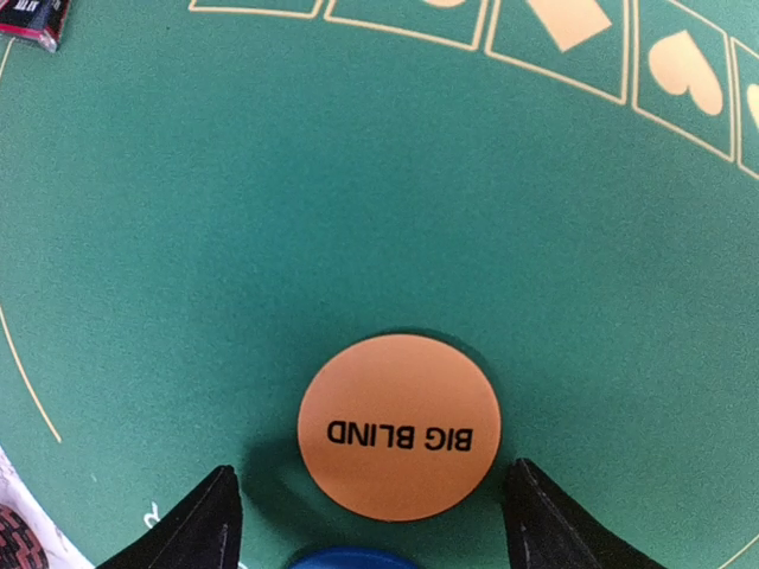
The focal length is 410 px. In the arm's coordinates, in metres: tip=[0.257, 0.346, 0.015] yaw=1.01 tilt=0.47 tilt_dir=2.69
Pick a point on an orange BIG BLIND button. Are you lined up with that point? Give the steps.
Orange BIG BLIND button: at (399, 420)
Going straight down, the gripper lands at: (374, 488)
Gap right in the picture ≈ 0.007 m
Gap up in the picture ≈ 0.020 m
Picture right, in the arm's axes = (cos(yaw), sin(yaw)) = (cos(1.01), sin(1.01)) = (0.532, 0.847)
Picture up, in the arm's axes = (-sin(yaw), cos(yaw)) = (-0.847, 0.532)
Move = gap right * picture right + gap up * picture up = 0.007 * (0.532, 0.847) + 0.020 * (-0.847, 0.532) = (-0.013, 0.017) m
New position = tip + move = (0.257, 0.346) + (-0.013, 0.017) = (0.244, 0.363) m
Length of the move = sqrt((-0.013)^2 + 0.017^2) = 0.021 m
Lined up (within 0.02 m)? 0.021 >= 0.02, so no
